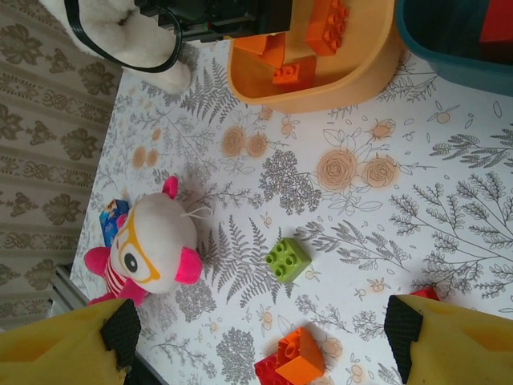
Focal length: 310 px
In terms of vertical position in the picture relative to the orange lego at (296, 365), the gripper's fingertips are further up.
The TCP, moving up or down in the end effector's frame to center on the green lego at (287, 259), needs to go 11.0 centimeters down.
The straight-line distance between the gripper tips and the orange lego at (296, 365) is 20.6 centimeters.
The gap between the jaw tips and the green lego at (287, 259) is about 20.5 centimeters.
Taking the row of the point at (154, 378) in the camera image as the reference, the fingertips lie above it.
